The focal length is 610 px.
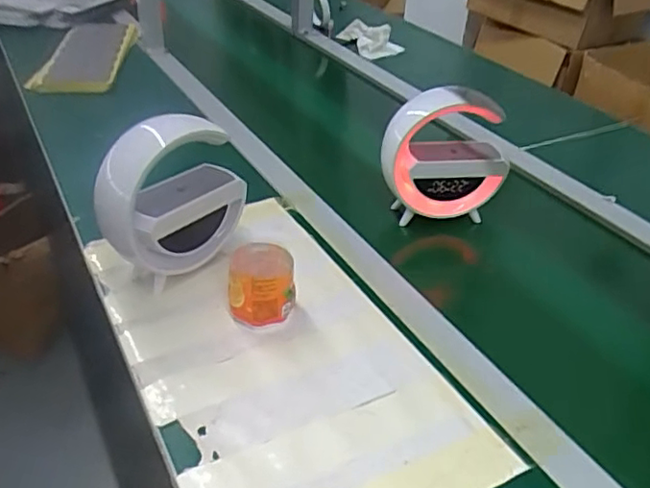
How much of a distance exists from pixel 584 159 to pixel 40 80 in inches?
36.01

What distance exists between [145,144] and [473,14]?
1928mm

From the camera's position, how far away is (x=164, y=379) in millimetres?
526

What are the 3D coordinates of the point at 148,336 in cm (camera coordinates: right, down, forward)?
(-16.6, 8.7, 57.2)

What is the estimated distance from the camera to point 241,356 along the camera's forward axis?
0.550 metres

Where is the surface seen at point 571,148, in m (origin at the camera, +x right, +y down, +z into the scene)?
(0.401, -0.155, 0.992)

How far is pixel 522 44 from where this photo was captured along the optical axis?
84.36 inches

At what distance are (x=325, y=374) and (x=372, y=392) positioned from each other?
4.4 cm

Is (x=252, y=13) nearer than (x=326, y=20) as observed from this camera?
No

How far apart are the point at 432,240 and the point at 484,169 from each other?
0.112m

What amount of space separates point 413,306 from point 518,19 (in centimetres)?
175.3

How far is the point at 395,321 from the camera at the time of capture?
23.49 inches

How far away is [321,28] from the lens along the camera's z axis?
1400mm

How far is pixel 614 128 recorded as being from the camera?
3.370 ft

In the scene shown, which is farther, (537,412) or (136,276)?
(136,276)

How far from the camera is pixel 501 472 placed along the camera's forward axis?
0.459 metres

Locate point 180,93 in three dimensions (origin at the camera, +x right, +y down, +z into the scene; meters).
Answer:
(-0.250, -0.261, 1.063)

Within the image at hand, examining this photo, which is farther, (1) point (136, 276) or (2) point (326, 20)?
(2) point (326, 20)

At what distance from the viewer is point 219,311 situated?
59.8cm

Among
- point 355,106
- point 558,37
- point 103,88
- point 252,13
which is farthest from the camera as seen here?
point 558,37

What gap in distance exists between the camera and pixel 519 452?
0.475m

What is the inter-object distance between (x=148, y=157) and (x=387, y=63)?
83.9 centimetres

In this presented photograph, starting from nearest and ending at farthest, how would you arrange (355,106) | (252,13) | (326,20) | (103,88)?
(103,88) < (355,106) < (326,20) < (252,13)
